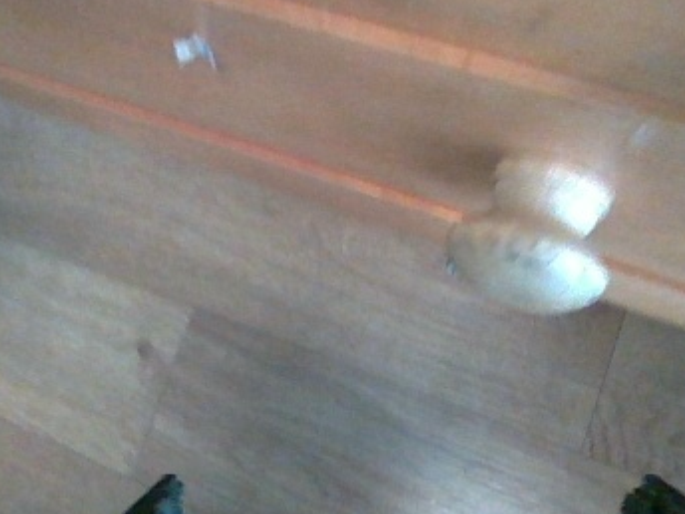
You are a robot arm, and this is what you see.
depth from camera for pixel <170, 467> I'd say 45.1 centimetres.
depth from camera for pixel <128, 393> I'd say 46.7 centimetres.
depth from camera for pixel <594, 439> I'd say 41.4 centimetres.
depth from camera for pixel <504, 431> I'd say 42.3 centimetres.
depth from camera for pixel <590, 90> I'd say 9.7 centimetres.
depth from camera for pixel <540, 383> I'd say 42.6 centimetres.
